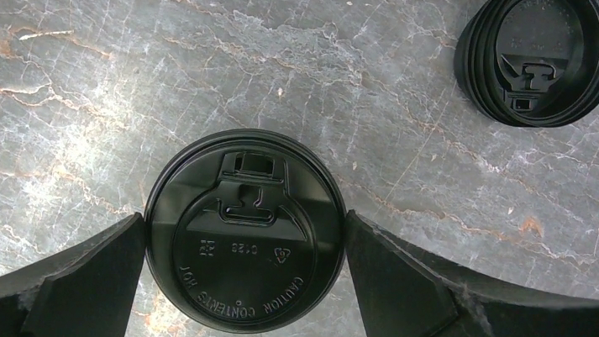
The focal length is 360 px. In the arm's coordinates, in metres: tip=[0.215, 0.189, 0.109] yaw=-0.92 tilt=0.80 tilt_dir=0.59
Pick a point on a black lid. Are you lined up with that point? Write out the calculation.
Black lid: pixel (244, 215)
Going straight down, the gripper lands at: (244, 221)
Offset right in the image ≈ -0.001 m
Offset up in the image ≈ 0.004 m
Image right, in the arm's axes = (cos(yaw), sin(yaw)) = (cos(-0.92), sin(-0.92)) = (0.606, -0.796)
Image up, in the arm's axes = (-sin(yaw), cos(yaw)) = (0.796, 0.606)
Move = offset right · image right + offset up · image up = -0.001 · (0.606, -0.796) + 0.004 · (0.796, 0.606) = (0.003, 0.003) m
Goal = tip + move = (0.215, 0.189) + (0.003, 0.003) = (0.218, 0.192) m
Length of the move = √(0.003² + 0.003²) = 0.004 m
Lined up (within 0.02 m)? 0.004 < 0.02, so yes
